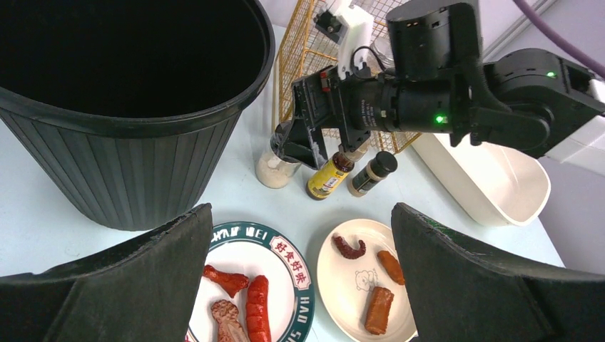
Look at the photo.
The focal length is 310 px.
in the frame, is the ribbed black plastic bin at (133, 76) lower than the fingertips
No.
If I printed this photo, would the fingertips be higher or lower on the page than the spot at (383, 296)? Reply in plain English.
The fingertips are higher in the photo.
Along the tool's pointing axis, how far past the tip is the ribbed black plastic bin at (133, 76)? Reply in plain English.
For the fingertips to be even with the ribbed black plastic bin at (133, 76), the arm must advance 26.8 cm.
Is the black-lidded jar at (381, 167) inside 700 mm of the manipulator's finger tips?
yes
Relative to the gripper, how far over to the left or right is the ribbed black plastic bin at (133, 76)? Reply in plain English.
The left-right offset of the ribbed black plastic bin at (133, 76) with respect to the end effector is 22.1 cm left.
